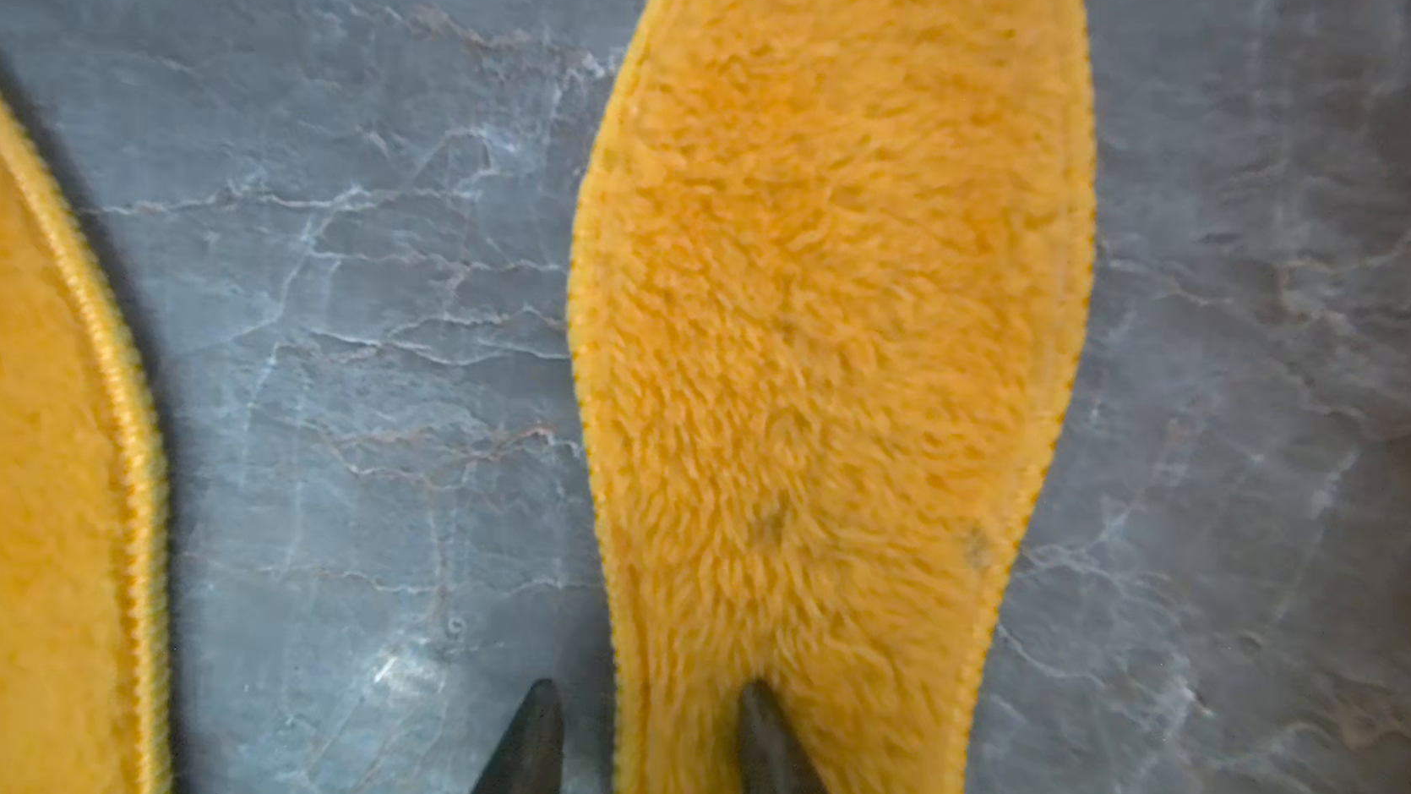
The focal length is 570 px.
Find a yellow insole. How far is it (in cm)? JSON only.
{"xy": [834, 232], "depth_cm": 8.5}
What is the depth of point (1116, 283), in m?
0.08
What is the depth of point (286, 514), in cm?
9.0
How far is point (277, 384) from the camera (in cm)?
9.0
